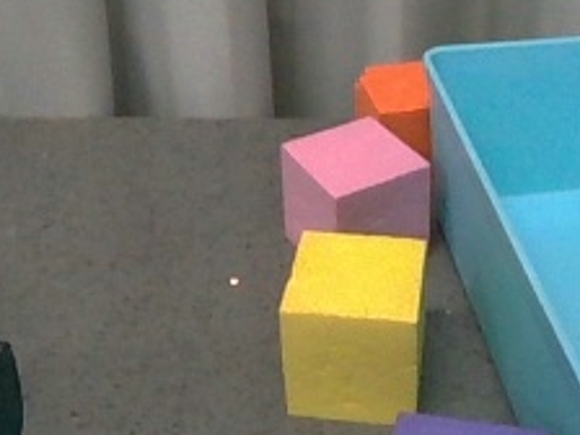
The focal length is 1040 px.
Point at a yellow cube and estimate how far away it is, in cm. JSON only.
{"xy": [350, 309], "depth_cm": 43.1}
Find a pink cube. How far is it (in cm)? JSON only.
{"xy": [350, 177], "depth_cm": 52.9}
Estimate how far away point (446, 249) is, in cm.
58.0
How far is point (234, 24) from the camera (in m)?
0.684
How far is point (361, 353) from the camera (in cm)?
43.9
